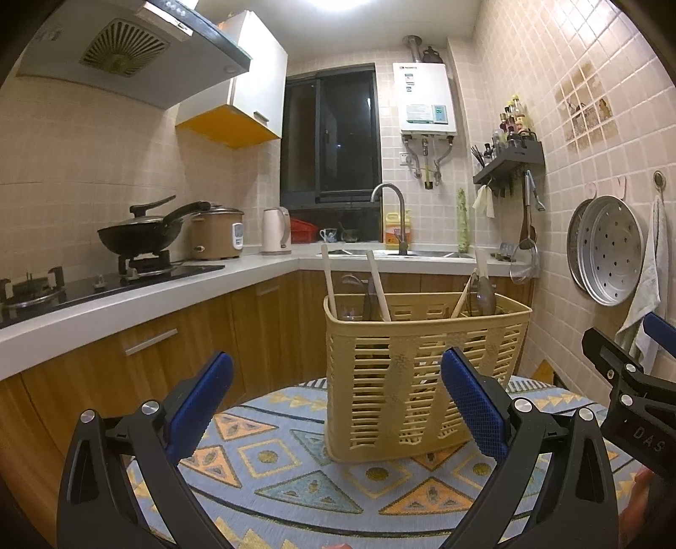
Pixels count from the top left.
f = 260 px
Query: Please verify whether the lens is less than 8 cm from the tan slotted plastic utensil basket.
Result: No
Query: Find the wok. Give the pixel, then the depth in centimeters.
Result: 144,235, 58.5 cm
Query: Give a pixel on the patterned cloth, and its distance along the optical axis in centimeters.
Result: 304,473, 18.5 cm
